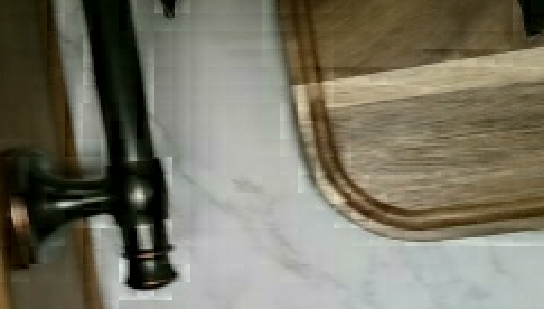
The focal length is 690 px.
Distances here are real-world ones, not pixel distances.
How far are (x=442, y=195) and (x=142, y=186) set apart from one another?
159 millimetres

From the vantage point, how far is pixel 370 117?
362 millimetres

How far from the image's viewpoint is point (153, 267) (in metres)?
0.298

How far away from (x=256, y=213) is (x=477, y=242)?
11.8cm

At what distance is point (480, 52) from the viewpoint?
0.359m

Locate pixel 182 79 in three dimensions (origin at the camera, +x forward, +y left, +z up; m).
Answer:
(0.376, 0.049, 0.041)

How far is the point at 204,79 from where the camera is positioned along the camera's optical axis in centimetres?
37.6

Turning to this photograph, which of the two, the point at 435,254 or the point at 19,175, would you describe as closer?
the point at 19,175

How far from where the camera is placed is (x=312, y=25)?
359mm

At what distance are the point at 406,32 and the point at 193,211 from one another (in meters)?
0.147

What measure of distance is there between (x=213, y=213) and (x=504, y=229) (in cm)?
15.1

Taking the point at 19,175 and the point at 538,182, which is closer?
the point at 19,175

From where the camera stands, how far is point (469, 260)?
0.380 metres

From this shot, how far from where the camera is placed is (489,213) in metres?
0.364

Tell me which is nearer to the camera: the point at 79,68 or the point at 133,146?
the point at 133,146

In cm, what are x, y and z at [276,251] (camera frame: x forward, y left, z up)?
(38.2, -0.2, -5.4)

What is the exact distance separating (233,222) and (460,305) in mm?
128

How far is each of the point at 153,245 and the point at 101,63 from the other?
0.082 m

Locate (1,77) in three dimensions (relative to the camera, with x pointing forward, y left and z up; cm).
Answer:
(28.6, 11.5, 3.3)

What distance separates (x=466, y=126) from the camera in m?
0.361

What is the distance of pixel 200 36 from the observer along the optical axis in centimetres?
37.4
